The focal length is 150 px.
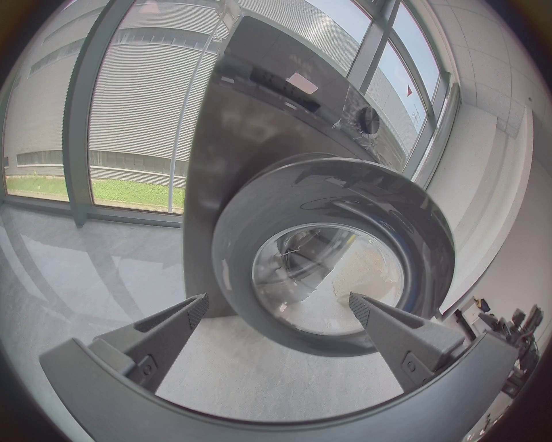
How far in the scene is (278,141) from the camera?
222 millimetres

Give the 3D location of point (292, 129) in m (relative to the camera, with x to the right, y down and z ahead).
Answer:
(0.028, -0.146, 0.216)

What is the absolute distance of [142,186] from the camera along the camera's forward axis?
0.687 m

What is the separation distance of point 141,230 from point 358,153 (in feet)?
3.589

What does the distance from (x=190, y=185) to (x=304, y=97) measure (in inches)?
8.77

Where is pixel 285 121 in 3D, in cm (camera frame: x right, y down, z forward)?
(1.5, -15.2, 20.5)

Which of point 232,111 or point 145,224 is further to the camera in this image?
point 145,224

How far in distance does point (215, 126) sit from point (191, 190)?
10.4 cm

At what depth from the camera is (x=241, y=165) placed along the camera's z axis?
0.226 metres

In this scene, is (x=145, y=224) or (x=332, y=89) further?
(x=145, y=224)

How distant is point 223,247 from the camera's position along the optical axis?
0.269m

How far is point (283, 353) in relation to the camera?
49.3 centimetres

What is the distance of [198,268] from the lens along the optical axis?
0.322 metres

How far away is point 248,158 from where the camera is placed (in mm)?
224

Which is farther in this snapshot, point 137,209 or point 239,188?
point 137,209

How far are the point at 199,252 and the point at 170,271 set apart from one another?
493 mm

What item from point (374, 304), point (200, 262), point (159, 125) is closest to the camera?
point (374, 304)

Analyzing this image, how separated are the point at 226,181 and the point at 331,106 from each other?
0.216 m

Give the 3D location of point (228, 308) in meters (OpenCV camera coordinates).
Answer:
(-0.175, 0.332, 0.500)

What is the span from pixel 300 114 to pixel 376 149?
0.727 feet

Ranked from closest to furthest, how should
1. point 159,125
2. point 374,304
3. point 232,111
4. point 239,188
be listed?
point 374,304 → point 232,111 → point 239,188 → point 159,125

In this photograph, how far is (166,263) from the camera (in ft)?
2.074

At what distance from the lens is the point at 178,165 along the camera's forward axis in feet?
2.388
